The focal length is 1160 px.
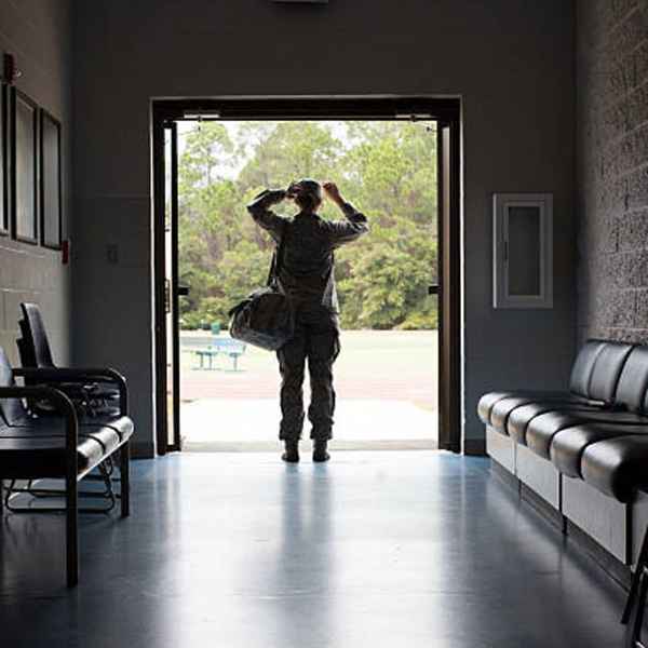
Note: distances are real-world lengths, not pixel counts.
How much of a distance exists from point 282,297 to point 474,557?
128 inches

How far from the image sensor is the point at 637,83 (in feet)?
20.4

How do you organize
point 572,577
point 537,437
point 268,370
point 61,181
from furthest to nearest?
point 268,370
point 61,181
point 537,437
point 572,577

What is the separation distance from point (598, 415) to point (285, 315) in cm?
275

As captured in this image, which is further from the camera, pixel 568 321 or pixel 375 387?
pixel 375 387

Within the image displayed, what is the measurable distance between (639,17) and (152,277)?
11.6 feet

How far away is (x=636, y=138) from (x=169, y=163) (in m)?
3.25

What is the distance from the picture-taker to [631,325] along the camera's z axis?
638 cm

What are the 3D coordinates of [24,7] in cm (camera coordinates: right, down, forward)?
(-166, -176, 643)

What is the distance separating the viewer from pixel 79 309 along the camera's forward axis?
7750 mm

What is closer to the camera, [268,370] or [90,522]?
[90,522]

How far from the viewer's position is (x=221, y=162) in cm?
968

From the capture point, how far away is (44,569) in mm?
4348

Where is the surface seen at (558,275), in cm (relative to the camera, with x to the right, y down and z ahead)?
(158, -32, 779)

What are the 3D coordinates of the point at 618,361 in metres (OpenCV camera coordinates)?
(1.48, 0.19, 5.82)

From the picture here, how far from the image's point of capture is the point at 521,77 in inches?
305

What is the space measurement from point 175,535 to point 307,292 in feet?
9.38

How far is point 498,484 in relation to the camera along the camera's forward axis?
638cm

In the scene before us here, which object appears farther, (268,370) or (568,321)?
(268,370)

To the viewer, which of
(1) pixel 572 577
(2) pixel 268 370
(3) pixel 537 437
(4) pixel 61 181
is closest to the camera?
(1) pixel 572 577

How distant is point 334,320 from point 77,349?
1737 mm

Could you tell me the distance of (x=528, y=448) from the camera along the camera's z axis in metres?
5.41

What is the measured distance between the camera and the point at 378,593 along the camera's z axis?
12.8ft
